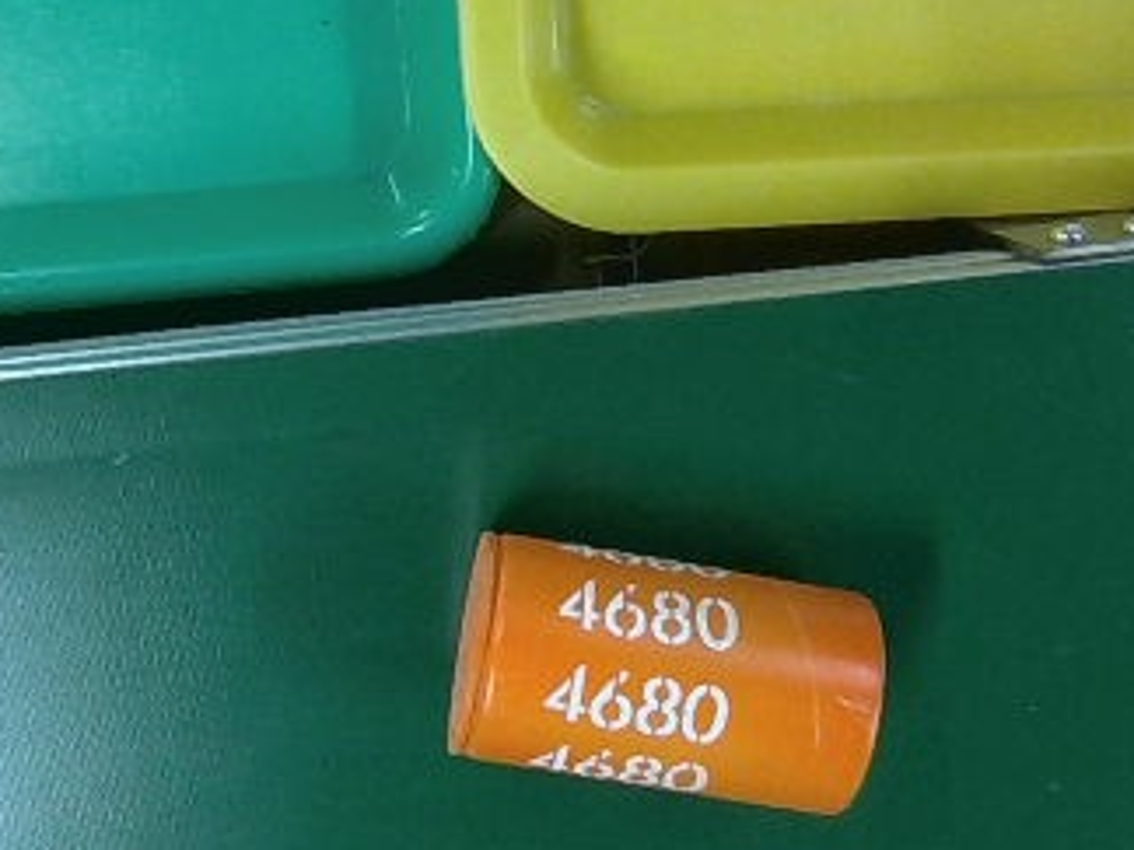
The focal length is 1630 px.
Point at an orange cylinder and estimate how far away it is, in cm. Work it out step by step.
Position in the image: (607, 666)
Endpoints: (459, 641), (881, 709)
Size in the image = sqrt((881 - 459)**2 + (709 - 641)**2) = 427 px
True size ~ 8.4 cm
Depth = focal length * true size / size in the image = 1630 * 8.4 / 427 = 32.1 cm
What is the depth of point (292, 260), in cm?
36.4
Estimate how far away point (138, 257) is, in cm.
36.5
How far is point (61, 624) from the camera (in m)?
0.344
